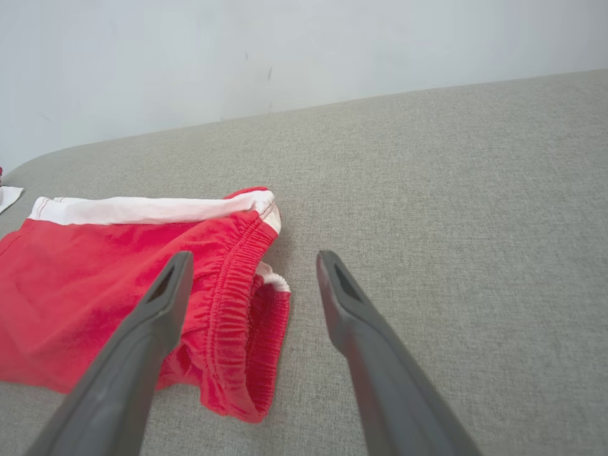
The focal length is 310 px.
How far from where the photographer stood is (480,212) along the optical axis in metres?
0.207

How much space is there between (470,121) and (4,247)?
1.460 ft

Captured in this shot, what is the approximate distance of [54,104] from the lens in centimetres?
63.0

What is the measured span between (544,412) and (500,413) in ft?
0.056

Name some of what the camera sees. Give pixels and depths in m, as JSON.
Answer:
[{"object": "shorts", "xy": [69, 285], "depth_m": 0.203}]

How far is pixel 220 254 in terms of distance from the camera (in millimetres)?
153

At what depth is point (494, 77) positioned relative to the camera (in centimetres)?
49.6

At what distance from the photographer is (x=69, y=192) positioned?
0.332m

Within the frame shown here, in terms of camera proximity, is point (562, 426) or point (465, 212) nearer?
point (562, 426)

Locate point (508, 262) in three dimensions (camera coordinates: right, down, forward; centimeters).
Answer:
(10.9, 1.9, 18.0)

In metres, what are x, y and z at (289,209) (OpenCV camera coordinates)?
(-0.012, -0.014, 0.237)

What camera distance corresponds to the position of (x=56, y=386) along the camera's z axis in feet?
0.554

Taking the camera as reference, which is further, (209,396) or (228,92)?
(228,92)

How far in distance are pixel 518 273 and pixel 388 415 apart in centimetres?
14.9

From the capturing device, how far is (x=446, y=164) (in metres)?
0.245

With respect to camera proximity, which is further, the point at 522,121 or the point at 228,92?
the point at 228,92

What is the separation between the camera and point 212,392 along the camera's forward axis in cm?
13.3

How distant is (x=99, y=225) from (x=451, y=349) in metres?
0.258
